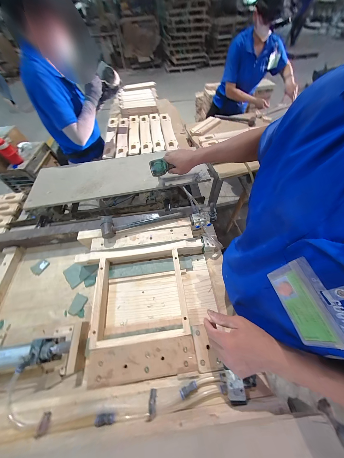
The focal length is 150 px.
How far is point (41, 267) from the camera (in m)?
0.632
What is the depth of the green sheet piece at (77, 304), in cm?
54.9
